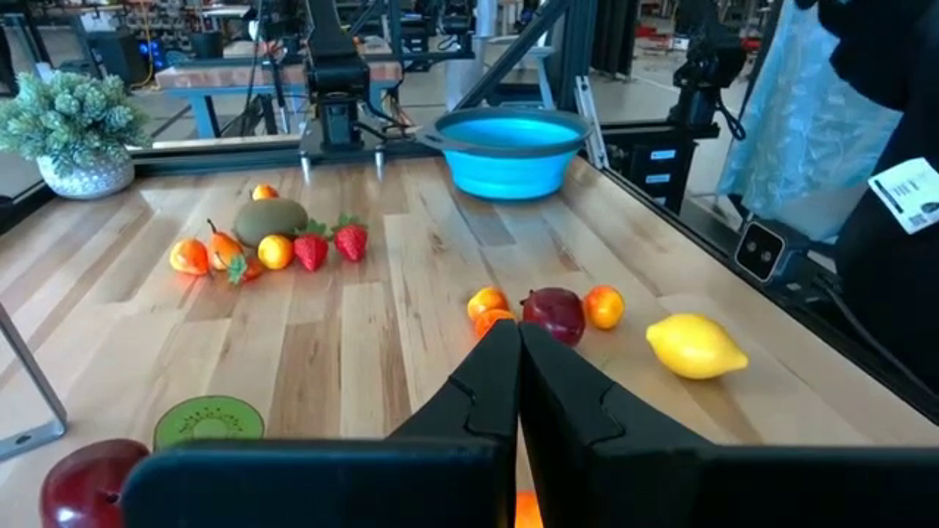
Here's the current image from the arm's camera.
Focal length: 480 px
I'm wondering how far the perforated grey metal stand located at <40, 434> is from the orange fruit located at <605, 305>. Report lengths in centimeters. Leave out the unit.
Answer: 38.3
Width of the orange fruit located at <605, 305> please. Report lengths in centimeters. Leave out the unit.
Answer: 3.0
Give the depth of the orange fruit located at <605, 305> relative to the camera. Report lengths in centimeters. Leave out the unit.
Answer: 37.0
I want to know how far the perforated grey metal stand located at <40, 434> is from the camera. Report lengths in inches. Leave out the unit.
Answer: 11.3
